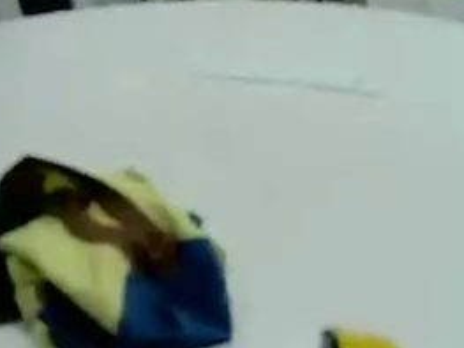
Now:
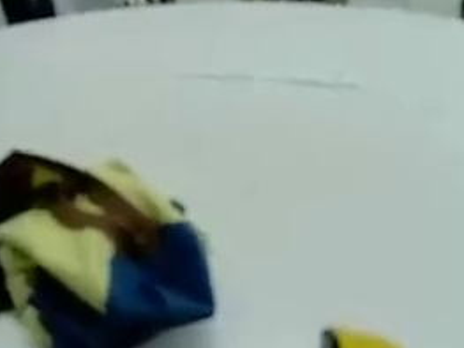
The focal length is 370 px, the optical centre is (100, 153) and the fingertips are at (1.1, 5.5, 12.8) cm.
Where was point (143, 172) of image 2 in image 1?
[158, 180]
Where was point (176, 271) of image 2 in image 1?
[192, 292]
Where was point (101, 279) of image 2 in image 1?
[114, 299]
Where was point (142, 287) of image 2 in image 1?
[156, 307]
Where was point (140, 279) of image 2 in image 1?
[154, 299]
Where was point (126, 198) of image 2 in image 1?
[142, 211]
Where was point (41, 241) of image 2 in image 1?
[52, 254]
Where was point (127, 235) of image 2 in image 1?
[142, 251]
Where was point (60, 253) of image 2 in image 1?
[72, 268]
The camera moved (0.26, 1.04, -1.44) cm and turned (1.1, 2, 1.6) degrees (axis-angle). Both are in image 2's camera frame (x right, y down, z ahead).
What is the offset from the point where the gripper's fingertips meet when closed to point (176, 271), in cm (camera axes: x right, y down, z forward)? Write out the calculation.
Match in image 1: (192, 292)
Lens distortion: too large to triangulate
Estimated depth ≈ 21.0 cm
Right of the camera ≈ 4.5 cm
Down from the camera ≈ 7.0 cm
From the fingertips = (right, down, depth) - fingertips = (4.5, 7.0, 21.0) - (1.1, 5.5, 12.8) = (3.4, 1.5, 8.2) cm
If I closed now, would that point be between the fingertips? no
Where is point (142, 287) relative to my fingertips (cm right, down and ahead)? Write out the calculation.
Match in image 1: (156, 307)
Lens distortion: too large to triangulate
Estimated depth ≈ 20.3 cm
Right of the camera ≈ 2.4 cm
Down from the camera ≈ 7.7 cm
From the fingertips = (right, down, depth) - fingertips = (2.4, 7.7, 20.3) - (1.1, 5.5, 12.8) = (1.3, 2.2, 7.5) cm
If I closed now, would that point be between the fingertips? no
